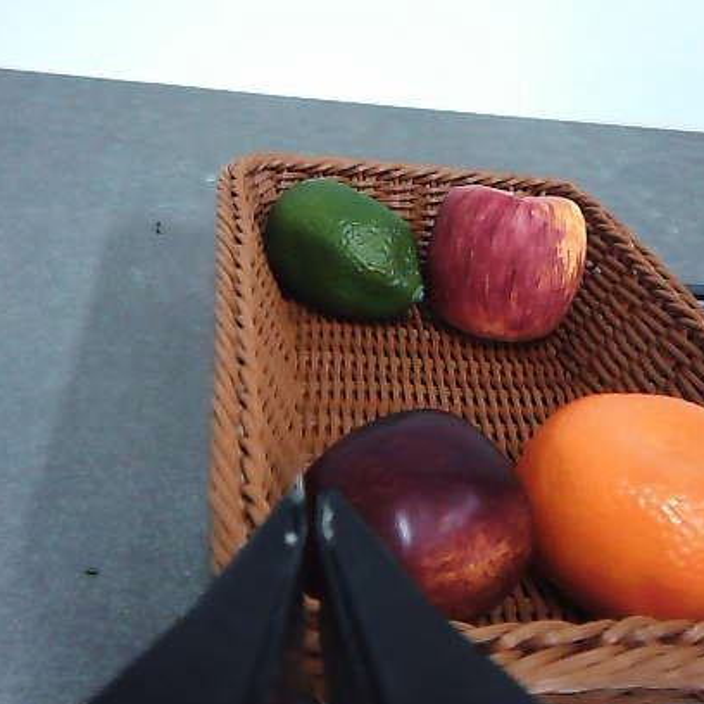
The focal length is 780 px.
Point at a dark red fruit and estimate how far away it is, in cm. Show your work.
Pixel: (425, 509)
Edges: (361, 429), (518, 577)
Apparent span = √((518 - 361)² + (577 - 429)²) = 216 px
Real span ≈ 5.7 cm
Depth = focal length · real span / apparent span = 780 · 5.7 / 216 = 20.6 cm
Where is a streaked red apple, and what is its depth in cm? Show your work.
Pixel: (504, 259)
Edges: (429, 254), (583, 277)
Apparent span = √((583 - 429)² + (277 - 254)²) = 156 px
Real span ≈ 6.8 cm
Depth = focal length · real span / apparent span = 780 · 6.8 / 156 = 34.0 cm
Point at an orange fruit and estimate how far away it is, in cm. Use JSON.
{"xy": [654, 506], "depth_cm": 21.3}
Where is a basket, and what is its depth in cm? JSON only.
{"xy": [235, 363], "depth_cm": 24.5}
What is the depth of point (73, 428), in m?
0.31
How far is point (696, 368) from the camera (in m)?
0.30
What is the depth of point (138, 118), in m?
0.62
